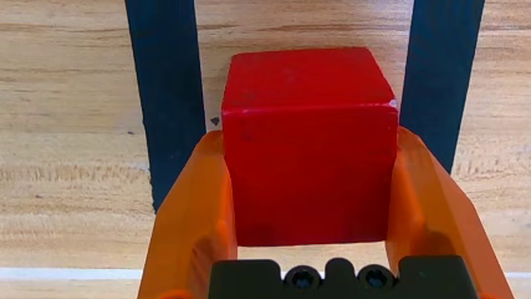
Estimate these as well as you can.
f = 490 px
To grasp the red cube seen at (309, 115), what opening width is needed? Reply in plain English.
Measured across, the red cube seen at (309, 115) comes to 39mm.
